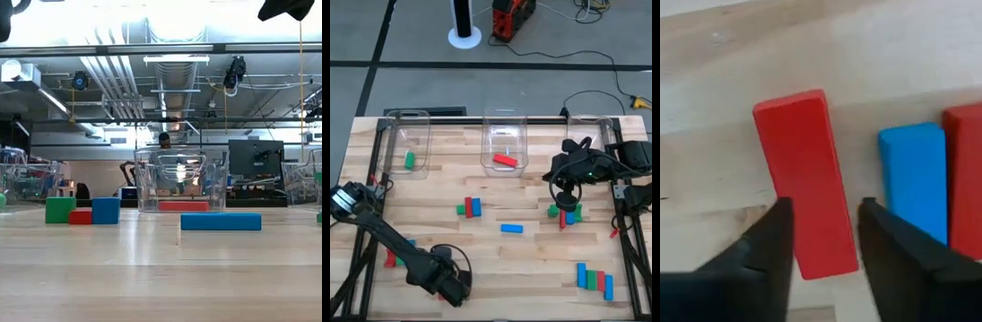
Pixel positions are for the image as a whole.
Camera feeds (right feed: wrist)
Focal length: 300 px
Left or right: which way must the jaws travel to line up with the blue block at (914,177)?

Right.

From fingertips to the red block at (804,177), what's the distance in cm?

Around 2.0 cm.

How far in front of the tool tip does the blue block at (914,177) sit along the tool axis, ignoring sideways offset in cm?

Around 1.9 cm.

